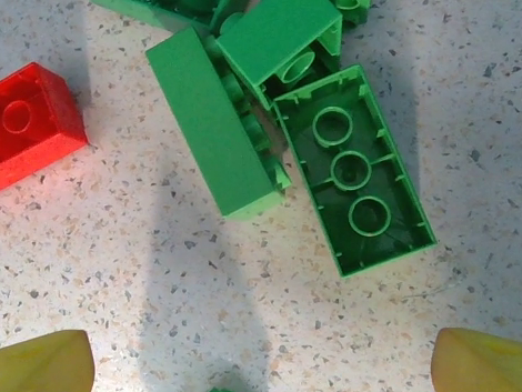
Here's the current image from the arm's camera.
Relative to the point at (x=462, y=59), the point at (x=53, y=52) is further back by twenty-eight millimetres.
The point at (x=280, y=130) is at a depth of one hundred sixty-seven millimetres.
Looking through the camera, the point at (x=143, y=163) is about one hundred seventy-seven millimetres away.
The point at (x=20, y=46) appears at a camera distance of one hundred ninety-one millimetres.
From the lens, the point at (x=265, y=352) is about one hundred sixty-two millimetres away.
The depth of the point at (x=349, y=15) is one hundred fifty-five millimetres.
